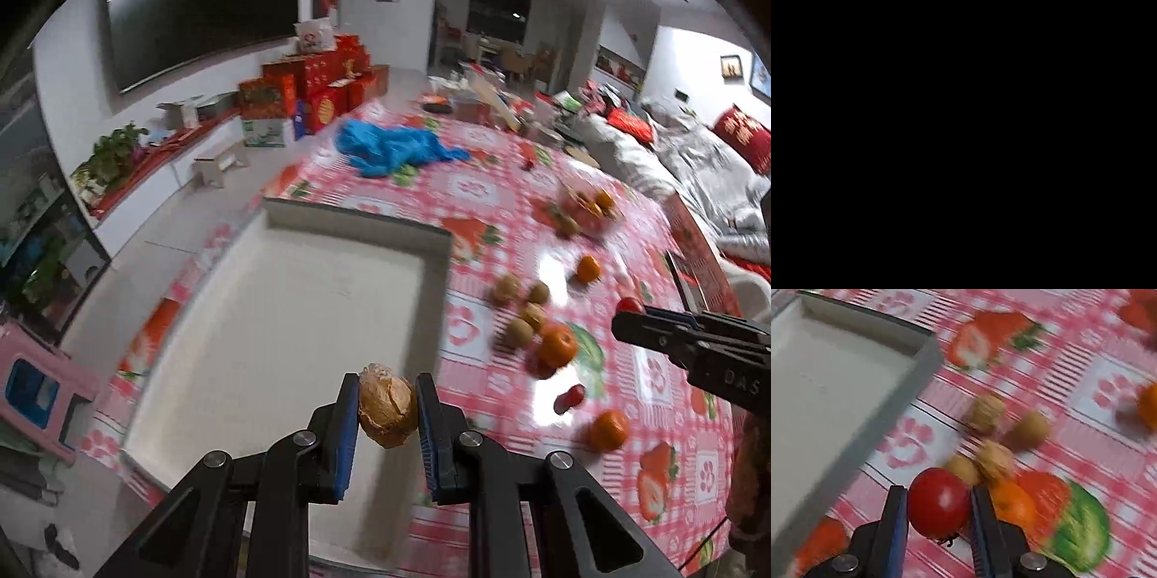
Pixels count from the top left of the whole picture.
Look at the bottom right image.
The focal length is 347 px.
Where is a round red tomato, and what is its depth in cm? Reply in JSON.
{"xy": [939, 502], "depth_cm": 10.5}
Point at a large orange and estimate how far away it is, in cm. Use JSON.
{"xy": [1013, 504], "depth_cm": 18.9}
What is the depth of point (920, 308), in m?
0.353
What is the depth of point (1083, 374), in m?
0.261
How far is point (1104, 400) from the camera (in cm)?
24.3
